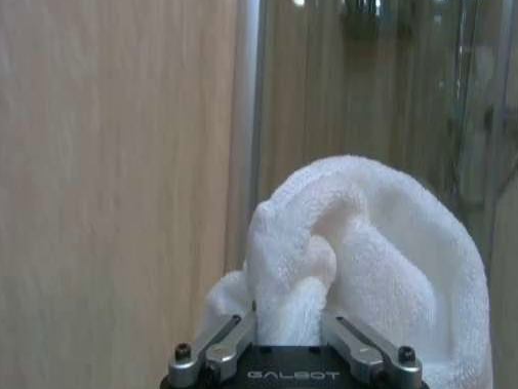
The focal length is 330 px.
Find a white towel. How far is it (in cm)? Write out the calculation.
Location: (351, 237)
Endpoints: (251, 221), (489, 342)
Span in pixels = sqrt((489 - 251)^2 + (342 - 221)^2) = 267 px
Actual span: about 13.0 cm
Distance = focal length * actual span / span in pixels = 330 * 13.0 / 267 = 16.1 cm
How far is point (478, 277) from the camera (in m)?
0.18
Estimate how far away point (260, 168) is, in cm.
55.7
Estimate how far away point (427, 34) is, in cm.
46.8
